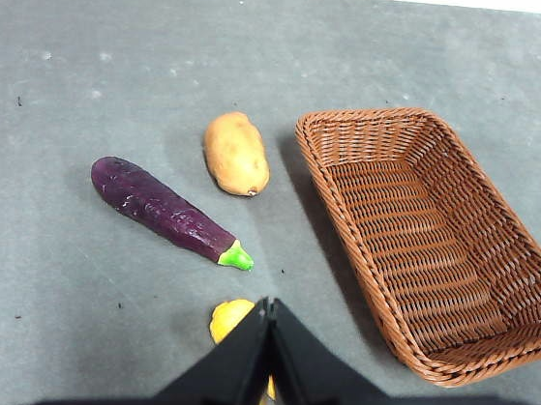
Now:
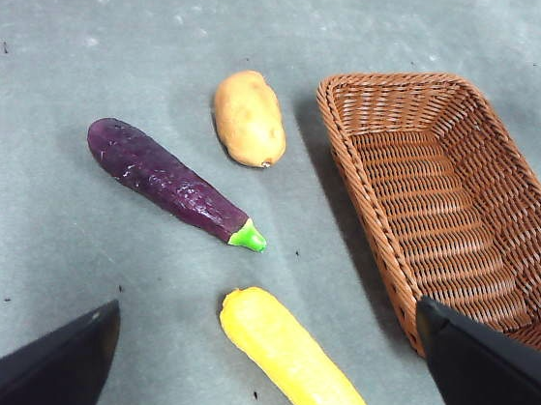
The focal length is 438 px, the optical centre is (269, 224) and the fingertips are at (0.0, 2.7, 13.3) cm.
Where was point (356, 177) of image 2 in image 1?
[332, 199]
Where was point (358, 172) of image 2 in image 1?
[333, 195]
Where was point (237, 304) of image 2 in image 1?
[225, 314]
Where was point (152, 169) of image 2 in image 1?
[148, 198]
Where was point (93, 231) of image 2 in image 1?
[95, 256]
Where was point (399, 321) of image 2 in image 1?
[379, 330]
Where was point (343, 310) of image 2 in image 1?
[326, 322]
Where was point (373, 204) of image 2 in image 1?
[347, 222]
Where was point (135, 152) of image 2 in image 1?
[133, 184]
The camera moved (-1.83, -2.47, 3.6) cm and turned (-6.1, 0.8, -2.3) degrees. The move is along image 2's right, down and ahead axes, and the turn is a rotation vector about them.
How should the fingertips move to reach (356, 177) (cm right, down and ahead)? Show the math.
Match in image 1: (332, 199)
Lens distortion: small
Without the rotation = (332, 199) rotated by (6.1, -0.8, 2.3) degrees = (328, 154)
Shift in x = 328 - 356 = -28 px
Pixels from centre = 328 - 269 = 59 px
Depth = (focal length × move right - pixels from centre × move ahead) / shift = (438 × (-1.83) - 59 × 3.6) / (-28) = (-801.54 - 212.4) / (-28) = -1013.94 / (-28) = 36.2 cm
Right of the camera = (x - centre x) × depth / focal length = (356 - 269) × 36.2 / 438 = 7.2 cm
Down from the camera = (y - centre y) × depth / focal length = (177 - 224) × 36.2 / 438 = -3.9 cm
Offset = (right, down, depth) - fingertips = (7.2, -3.9, 36.2) - (0.0, 2.7, 13.3) = (7.2, -6.6, 22.9) cm
Between the fingers? no
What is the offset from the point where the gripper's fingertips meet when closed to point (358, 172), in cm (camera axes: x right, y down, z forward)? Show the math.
Match in image 1: (333, 195)
Lens distortion: small
Without the rotation = (333, 195) rotated by (6.1, -0.8, 2.3) degrees = (330, 150)
Shift in x = 330 - 358 = -28 px
Pixels from centre = 330 - 269 = 61 px
Depth = (focal length × move right - pixels from centre × move ahead) / shift = (438 × (-1.83) - 61 × 3.6) / (-28) = (-801.54 - 219.6) / (-28) = -1021.14 / (-28) = 36.5 cm
Right of the camera = (x - centre x) × depth / focal length = (358 - 269) × 36.5 / 438 = 7.4 cm
Down from the camera = (y - centre y) × depth / focal length = (172 - 224) × 36.5 / 438 = -4.3 cm
Offset = (right, down, depth) - fingertips = (7.4, -4.3, 36.5) - (0.0, 2.7, 13.3) = (7.4, -7.0, 23.2) cm
Between the fingers? no
